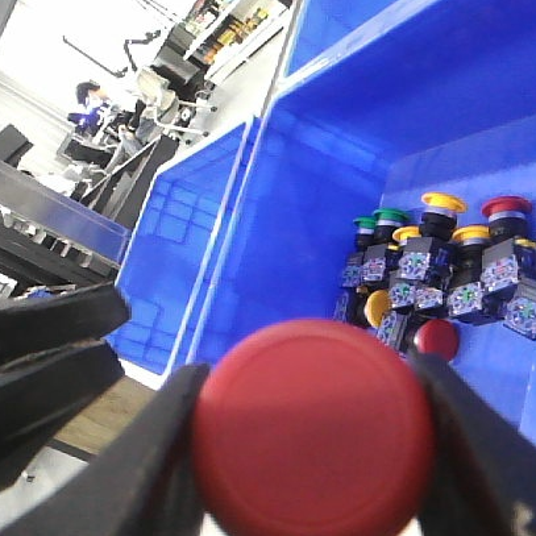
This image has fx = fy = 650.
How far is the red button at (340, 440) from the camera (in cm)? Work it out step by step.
Physical size ≈ 3.5 cm
Edge pixels: (192, 440), (433, 440)
Apparent size = 433 − 192 = 241 px
Depth = focal length × physical size / apparent size = 650 × 3.5 / 241 = 9.4 cm
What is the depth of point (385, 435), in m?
0.10
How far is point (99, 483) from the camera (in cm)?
7.6
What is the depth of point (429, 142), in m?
0.66
